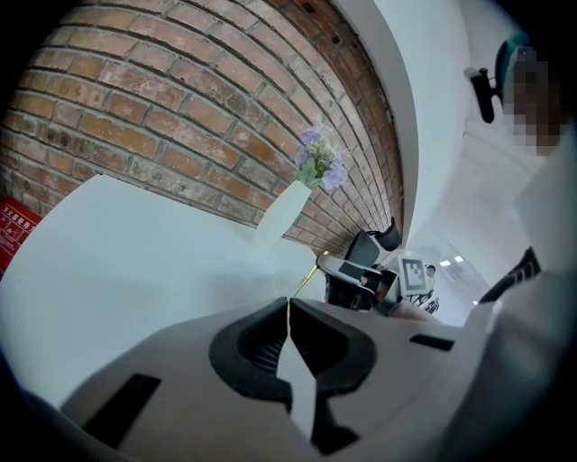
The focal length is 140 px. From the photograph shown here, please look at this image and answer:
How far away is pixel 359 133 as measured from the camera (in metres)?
0.41

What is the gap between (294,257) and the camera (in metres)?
0.49

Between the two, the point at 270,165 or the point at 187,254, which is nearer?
the point at 187,254

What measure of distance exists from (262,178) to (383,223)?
115.1cm

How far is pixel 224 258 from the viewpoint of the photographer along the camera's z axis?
0.28 meters

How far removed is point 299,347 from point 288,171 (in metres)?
0.41

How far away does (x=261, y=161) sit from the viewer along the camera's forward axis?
0.34 m

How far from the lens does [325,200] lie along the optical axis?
55.3 centimetres

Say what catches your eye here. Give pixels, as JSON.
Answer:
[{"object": "brick wall", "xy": [135, 108]}, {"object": "yellowish spoon", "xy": [314, 269]}]

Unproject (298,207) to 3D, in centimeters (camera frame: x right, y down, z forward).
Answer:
(2.7, -6.0, 34.6)

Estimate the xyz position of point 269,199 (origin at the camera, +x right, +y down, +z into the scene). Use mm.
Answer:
(-61, -101, 429)

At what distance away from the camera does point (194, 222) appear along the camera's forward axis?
0.29 metres

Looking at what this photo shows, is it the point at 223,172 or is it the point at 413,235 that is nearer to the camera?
the point at 223,172

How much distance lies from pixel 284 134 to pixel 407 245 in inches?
117.71

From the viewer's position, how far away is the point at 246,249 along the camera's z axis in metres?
0.35

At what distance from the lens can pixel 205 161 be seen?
0.906ft

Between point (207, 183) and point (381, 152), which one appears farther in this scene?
point (381, 152)

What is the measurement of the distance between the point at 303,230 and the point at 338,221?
223 millimetres
